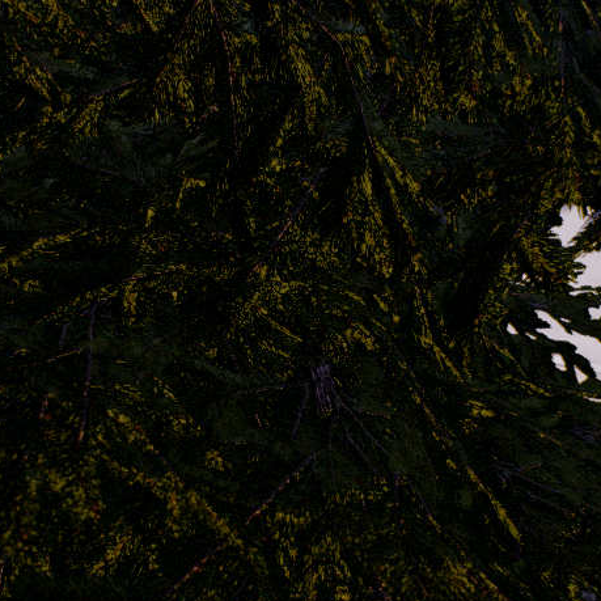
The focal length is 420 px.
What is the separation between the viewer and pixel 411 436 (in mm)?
1059

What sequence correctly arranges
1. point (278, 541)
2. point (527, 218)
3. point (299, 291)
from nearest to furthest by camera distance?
point (278, 541) → point (527, 218) → point (299, 291)

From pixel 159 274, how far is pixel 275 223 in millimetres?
476

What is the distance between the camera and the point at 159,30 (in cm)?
129

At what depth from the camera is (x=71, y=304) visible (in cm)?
98

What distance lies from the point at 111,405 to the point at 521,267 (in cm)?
91

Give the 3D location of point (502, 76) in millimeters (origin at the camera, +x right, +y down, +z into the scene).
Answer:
(463, -510, 1030)

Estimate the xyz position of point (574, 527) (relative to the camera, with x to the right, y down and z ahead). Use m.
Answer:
(0.77, 0.64, 1.15)

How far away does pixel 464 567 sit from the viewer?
785 millimetres

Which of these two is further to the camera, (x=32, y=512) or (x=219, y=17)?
(x=219, y=17)

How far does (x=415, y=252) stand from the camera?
103 cm

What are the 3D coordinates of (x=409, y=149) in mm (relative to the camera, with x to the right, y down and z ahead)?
(300, -412, 1218)

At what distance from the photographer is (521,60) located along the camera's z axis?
43.3 inches

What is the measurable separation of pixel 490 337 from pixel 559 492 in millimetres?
1014

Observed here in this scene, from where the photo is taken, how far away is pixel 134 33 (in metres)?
1.63

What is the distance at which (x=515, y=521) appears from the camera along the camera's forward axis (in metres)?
1.16

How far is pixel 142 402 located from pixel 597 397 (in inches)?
106

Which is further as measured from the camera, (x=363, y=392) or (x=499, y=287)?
(x=363, y=392)

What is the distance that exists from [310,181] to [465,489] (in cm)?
113

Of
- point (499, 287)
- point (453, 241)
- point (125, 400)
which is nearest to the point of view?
point (125, 400)

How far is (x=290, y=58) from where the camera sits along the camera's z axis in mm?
887

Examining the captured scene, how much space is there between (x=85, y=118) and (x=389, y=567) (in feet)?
5.23

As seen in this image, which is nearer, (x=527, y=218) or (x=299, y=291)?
(x=527, y=218)
